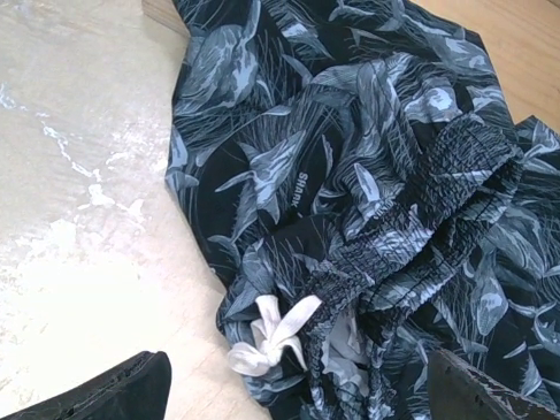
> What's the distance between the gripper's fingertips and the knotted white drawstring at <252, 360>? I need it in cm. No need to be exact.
It measures 17 cm.
